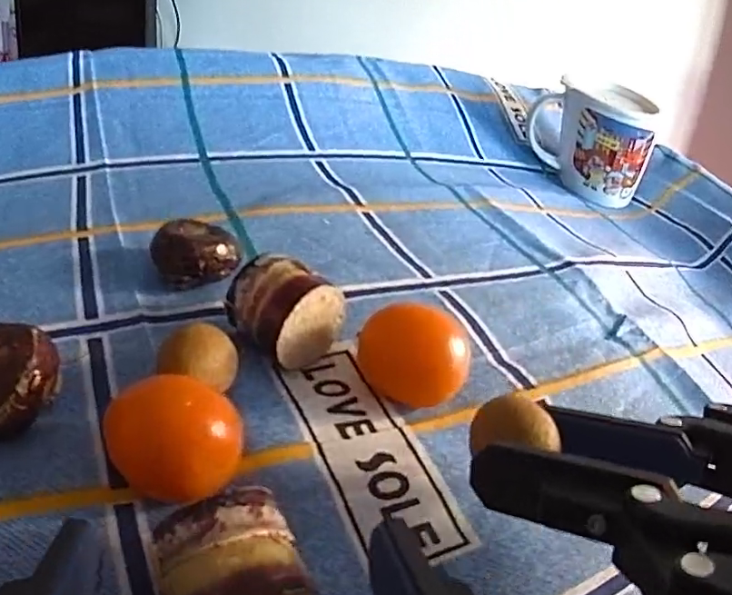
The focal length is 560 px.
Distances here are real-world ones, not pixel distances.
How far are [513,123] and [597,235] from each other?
6.51 inches

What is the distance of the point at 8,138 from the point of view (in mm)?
293

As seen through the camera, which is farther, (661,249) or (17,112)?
(661,249)

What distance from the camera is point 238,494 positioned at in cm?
11.2

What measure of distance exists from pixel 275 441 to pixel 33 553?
0.262 ft

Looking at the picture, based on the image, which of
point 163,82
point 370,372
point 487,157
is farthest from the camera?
point 487,157

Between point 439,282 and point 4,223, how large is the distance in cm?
22.7

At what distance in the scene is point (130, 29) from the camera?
4.557 feet

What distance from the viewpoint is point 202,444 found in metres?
0.130

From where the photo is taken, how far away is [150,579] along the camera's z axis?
4.60 inches

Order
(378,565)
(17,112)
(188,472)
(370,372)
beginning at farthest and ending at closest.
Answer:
1. (17,112)
2. (370,372)
3. (188,472)
4. (378,565)

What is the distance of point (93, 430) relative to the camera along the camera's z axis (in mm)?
152

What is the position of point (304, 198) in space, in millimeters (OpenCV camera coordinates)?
(-34, -57, 316)

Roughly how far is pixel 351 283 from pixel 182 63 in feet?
0.804

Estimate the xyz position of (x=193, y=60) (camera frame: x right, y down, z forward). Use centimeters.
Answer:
(-11.9, -18.4, 38.1)

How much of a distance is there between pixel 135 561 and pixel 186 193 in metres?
0.227

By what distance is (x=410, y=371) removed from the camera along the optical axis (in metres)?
0.182

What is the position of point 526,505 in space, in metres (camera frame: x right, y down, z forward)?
(0.042, 0.049, 0.127)

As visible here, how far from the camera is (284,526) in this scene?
0.115 meters

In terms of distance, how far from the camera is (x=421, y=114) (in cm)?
44.8

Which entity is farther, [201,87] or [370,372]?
[201,87]

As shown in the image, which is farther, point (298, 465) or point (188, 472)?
point (298, 465)

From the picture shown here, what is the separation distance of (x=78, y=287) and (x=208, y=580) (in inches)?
6.22
